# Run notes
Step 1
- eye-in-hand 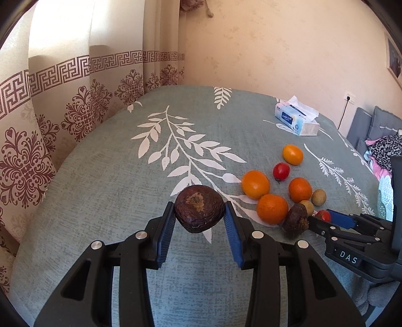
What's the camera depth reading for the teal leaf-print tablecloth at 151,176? 214 mm
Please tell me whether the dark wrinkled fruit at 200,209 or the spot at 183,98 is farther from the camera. The spot at 183,98
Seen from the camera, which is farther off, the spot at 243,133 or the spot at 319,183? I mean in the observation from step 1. The spot at 243,133
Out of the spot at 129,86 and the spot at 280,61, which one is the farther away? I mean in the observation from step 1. The spot at 280,61
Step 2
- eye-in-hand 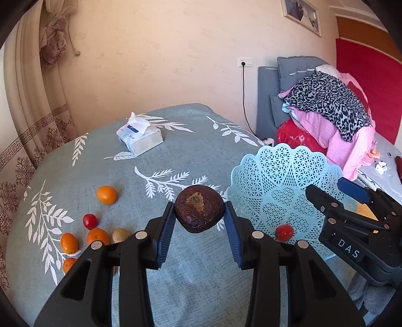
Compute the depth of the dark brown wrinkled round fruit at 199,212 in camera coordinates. 105 mm
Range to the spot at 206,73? 1124 mm
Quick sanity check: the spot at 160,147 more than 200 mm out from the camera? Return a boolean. True
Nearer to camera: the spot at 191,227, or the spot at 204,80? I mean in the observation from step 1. The spot at 191,227
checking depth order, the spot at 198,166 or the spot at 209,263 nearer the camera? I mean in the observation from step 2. The spot at 209,263
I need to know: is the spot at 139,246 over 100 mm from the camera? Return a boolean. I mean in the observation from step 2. False
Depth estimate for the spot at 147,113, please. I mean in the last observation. 549 mm
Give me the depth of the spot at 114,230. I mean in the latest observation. 201 mm
